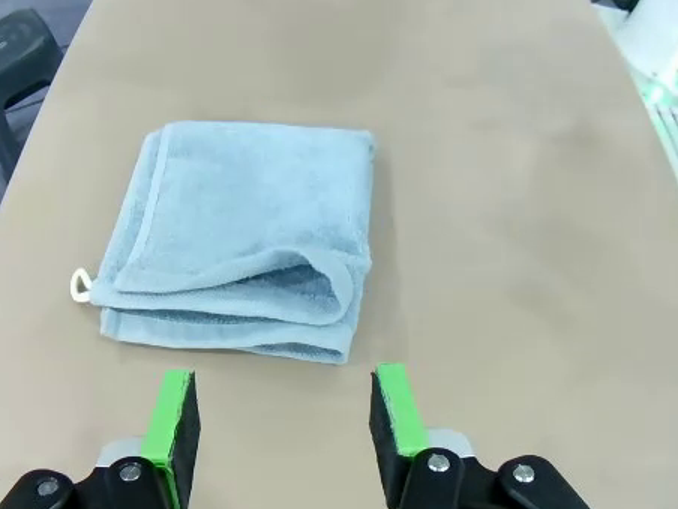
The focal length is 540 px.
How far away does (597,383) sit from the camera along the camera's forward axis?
346mm

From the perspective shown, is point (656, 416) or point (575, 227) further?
point (575, 227)

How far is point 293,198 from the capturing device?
1.309ft

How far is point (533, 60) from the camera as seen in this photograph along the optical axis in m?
0.511

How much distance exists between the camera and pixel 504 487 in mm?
96

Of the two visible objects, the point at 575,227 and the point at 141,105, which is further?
the point at 141,105

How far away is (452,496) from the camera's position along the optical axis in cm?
9.1

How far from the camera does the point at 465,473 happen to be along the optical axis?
4.05 inches

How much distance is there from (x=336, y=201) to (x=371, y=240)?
1.55 inches

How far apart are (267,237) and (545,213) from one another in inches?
8.61

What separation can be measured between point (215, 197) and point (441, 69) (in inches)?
9.85

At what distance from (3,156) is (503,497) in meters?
1.593

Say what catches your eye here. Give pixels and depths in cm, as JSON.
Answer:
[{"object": "towel", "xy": [242, 239], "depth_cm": 37.8}, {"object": "black stool", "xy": [8, 47], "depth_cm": 116.0}]

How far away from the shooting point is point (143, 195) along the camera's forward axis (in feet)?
1.285

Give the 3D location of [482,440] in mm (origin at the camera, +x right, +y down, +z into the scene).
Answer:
(92, 116, 323)

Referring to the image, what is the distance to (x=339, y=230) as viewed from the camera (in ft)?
1.263

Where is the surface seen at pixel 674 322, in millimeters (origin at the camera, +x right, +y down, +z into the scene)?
(268, 53, 374)

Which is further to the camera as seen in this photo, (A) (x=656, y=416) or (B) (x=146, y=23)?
(B) (x=146, y=23)
